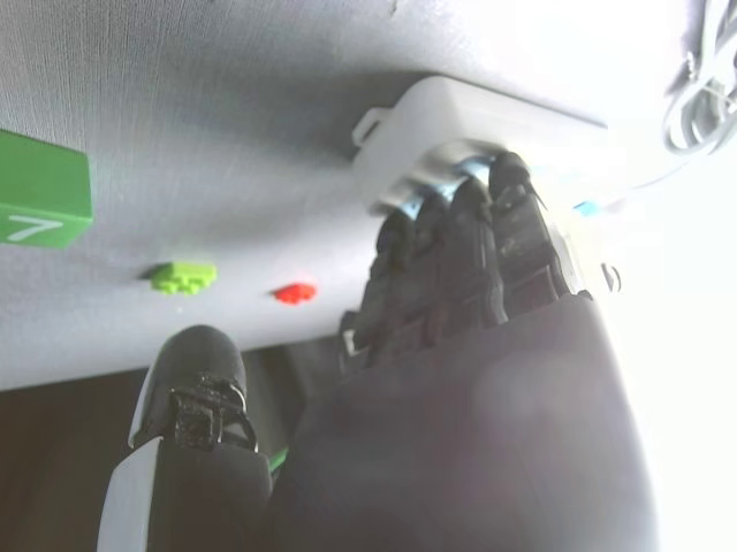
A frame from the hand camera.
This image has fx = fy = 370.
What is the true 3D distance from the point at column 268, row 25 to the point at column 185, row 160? Just about 0.072 m.
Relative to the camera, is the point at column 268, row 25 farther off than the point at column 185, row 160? no
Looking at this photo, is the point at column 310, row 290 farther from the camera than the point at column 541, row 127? yes
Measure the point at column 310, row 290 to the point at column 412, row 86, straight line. Approximately 0.275 m.
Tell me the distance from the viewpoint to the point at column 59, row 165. Maybe 0.126 m.
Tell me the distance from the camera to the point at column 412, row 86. Close to 0.149 m.
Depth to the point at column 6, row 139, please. Somewhere near 0.115 m.
